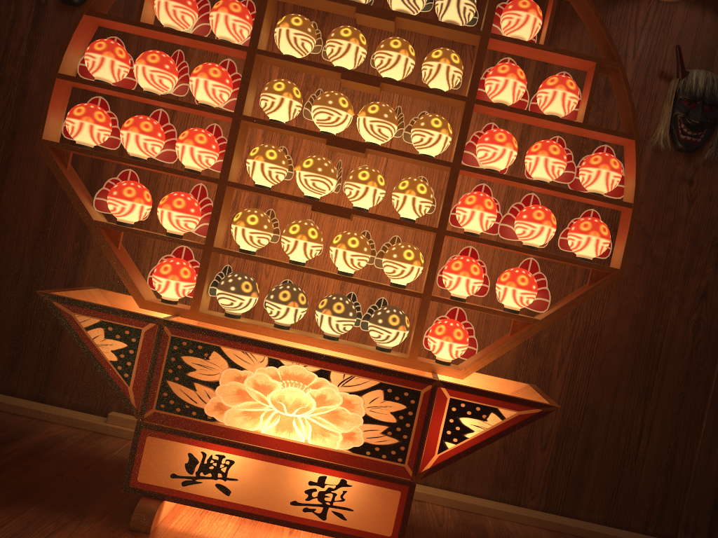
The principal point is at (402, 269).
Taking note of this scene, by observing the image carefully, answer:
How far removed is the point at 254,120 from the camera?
6.62ft

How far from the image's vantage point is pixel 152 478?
6.24ft

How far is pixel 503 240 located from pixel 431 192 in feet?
2.31

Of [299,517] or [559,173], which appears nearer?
[299,517]

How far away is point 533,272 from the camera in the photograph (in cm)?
214

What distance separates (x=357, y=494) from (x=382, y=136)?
45.1 inches

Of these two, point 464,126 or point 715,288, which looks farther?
point 715,288

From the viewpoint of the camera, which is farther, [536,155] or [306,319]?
[306,319]

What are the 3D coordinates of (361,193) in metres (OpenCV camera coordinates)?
(-0.13, -0.25, 2.02)

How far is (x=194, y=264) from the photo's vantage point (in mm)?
2153

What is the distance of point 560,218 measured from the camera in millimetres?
2662

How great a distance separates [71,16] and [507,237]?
2.07 m

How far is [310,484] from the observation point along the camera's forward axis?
6.26 feet

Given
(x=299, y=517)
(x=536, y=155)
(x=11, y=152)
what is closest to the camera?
(x=299, y=517)

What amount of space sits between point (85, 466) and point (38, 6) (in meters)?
1.91

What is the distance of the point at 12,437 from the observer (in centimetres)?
230

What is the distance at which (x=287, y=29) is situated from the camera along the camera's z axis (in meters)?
2.01

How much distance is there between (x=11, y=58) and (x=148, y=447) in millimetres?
1837

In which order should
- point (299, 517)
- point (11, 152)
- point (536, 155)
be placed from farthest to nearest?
point (11, 152) → point (536, 155) → point (299, 517)

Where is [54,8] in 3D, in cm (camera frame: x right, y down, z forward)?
(-147, -111, 262)

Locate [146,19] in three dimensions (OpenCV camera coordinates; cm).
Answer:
(-85, -83, 205)

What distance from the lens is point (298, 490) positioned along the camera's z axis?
6.26 feet

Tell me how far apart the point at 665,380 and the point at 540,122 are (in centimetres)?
133
